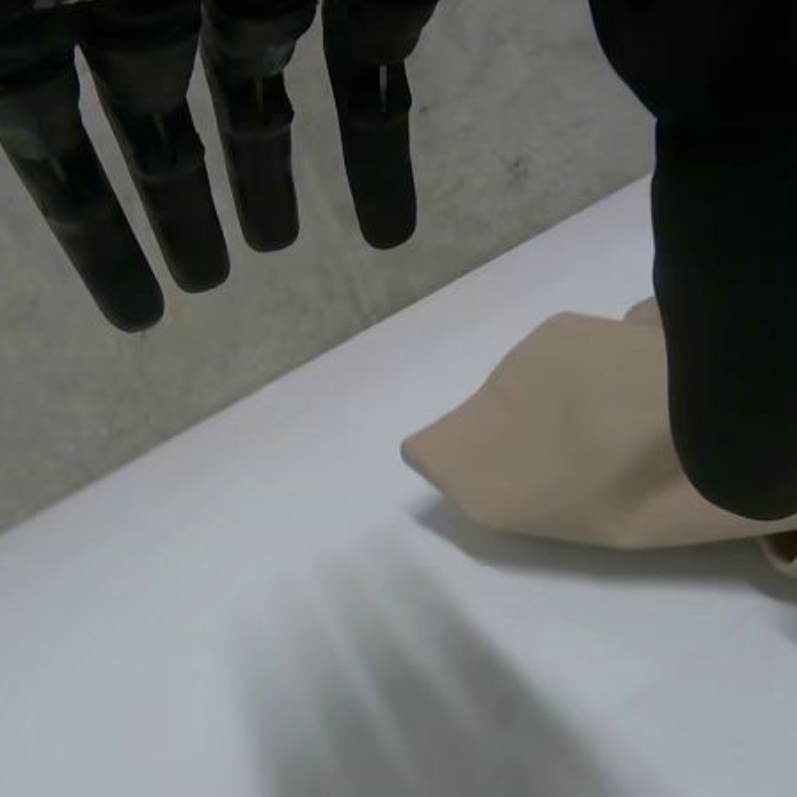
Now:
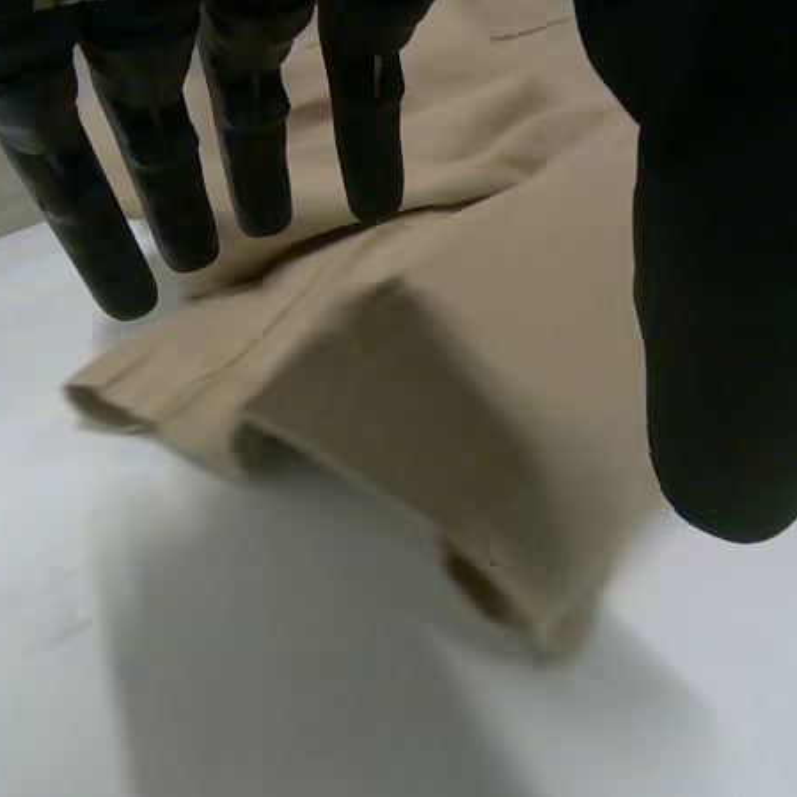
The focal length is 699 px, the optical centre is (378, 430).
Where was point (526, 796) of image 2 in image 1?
out of view
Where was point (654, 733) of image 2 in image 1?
out of view
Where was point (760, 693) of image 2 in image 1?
out of view
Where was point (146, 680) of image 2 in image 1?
out of view
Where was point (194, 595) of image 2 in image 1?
out of view
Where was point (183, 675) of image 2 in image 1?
out of view
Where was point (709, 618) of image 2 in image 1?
out of view
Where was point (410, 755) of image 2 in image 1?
out of view
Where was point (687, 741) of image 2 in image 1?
out of view
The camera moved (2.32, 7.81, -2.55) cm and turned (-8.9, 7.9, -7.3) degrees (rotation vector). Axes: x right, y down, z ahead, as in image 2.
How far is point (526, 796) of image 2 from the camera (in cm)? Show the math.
Same point in image 1: out of view, so can't triangulate
Depth ~ 12.5 cm
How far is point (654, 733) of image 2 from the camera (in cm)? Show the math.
Same point in image 1: out of view, so can't triangulate
Depth ~ 13.0 cm
